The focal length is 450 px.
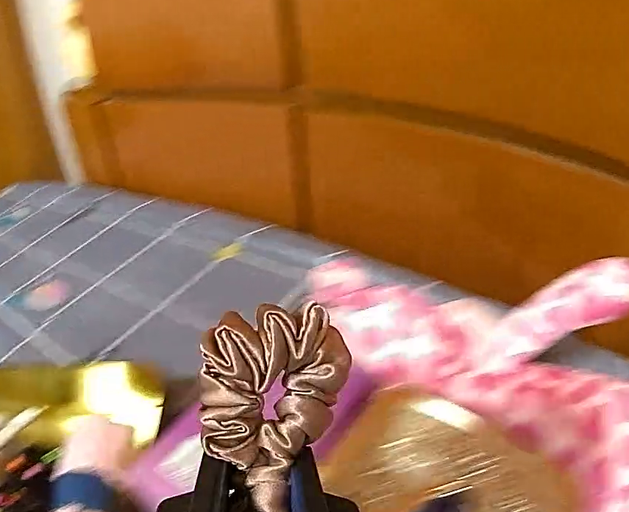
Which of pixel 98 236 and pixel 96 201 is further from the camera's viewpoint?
pixel 96 201

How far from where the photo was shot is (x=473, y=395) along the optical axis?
0.643 feet

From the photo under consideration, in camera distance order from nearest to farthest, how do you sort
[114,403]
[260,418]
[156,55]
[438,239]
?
1. [260,418]
2. [114,403]
3. [438,239]
4. [156,55]

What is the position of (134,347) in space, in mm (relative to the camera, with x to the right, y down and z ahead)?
(-160, 78, 372)

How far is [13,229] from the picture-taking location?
62.2 cm

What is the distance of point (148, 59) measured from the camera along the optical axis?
537 millimetres

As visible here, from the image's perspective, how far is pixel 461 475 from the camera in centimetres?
15.7

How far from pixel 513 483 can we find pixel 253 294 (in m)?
0.31

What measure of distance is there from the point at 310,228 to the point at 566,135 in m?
0.31

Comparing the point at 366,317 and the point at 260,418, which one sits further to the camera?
the point at 366,317

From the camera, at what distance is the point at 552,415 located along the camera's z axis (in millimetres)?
177

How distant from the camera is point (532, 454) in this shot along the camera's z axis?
0.547ft

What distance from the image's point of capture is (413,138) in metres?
0.41

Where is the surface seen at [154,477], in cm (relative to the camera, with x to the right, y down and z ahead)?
(-6.6, 9.1, 16.2)

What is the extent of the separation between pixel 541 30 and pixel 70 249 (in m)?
0.58

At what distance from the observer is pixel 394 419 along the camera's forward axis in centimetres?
18.2

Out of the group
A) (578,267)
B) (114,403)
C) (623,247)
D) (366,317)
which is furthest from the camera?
(578,267)

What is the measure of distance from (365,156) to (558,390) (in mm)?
308

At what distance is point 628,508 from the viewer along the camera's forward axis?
15.1 cm

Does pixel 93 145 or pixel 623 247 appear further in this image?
pixel 93 145

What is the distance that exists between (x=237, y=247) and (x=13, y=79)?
172.8 centimetres

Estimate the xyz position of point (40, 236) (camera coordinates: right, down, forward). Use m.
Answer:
(-0.404, -0.044, 0.585)

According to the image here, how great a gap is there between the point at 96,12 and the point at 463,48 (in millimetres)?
510
